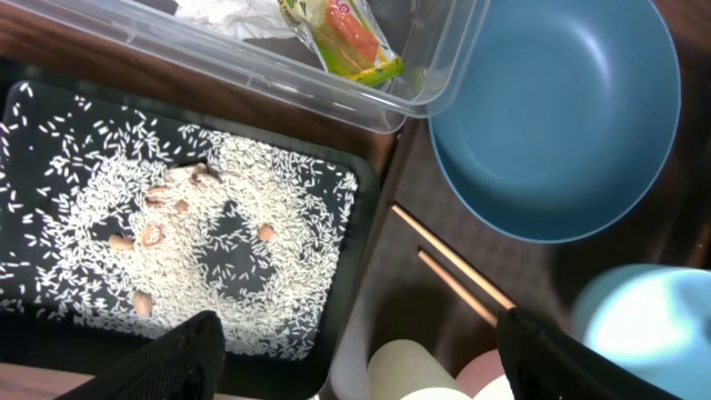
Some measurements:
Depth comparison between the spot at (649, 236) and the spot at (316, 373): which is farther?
spot at (649, 236)

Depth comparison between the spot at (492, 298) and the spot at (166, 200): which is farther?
spot at (492, 298)

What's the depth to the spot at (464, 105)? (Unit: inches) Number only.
11.6

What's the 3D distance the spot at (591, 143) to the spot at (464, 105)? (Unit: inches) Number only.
4.8

